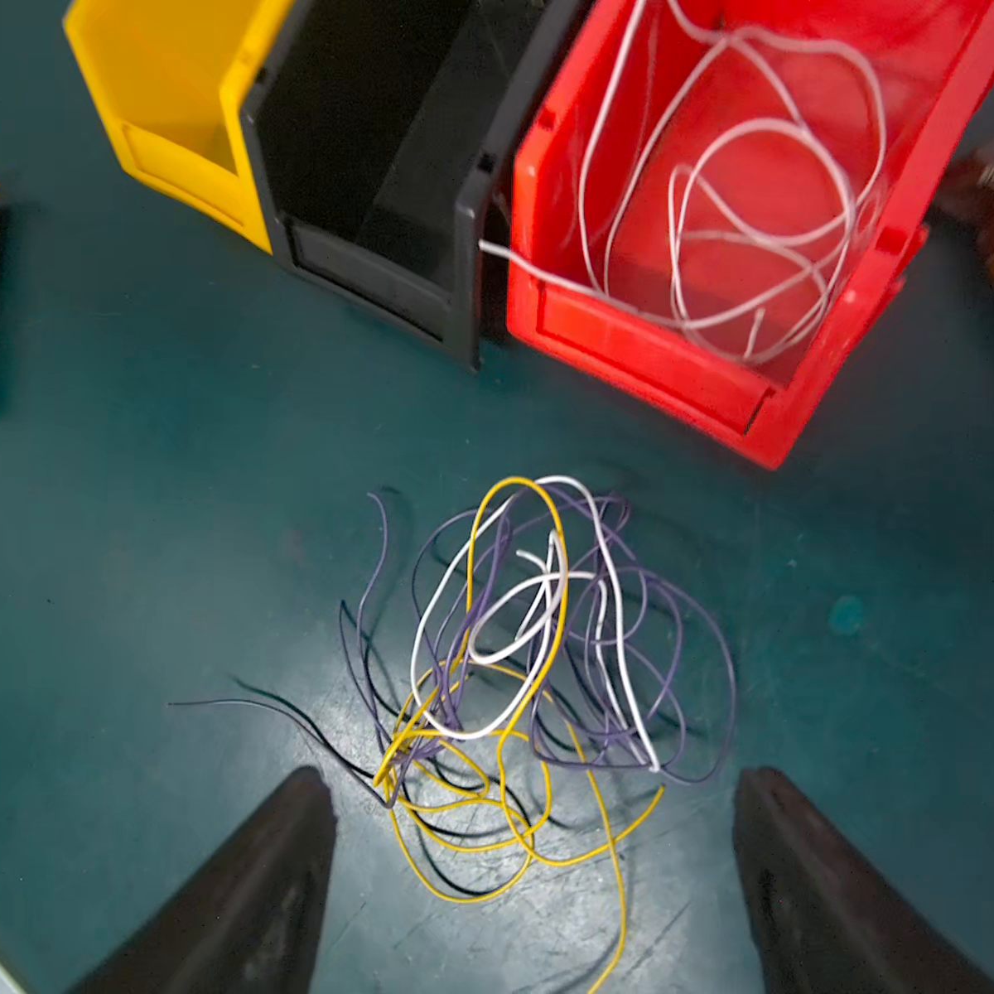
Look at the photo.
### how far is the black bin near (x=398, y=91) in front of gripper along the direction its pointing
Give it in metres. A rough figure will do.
0.26

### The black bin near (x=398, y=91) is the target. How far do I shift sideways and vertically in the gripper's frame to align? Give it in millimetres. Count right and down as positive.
[-66, -127]

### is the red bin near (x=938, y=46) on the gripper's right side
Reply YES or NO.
YES

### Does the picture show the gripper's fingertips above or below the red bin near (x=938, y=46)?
below

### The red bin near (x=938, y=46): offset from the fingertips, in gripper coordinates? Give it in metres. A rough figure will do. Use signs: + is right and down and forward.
[0.17, -0.14, 0.22]

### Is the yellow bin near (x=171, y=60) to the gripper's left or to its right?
left

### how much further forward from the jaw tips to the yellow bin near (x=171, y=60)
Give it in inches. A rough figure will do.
11

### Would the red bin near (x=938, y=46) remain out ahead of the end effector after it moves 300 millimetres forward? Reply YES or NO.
NO

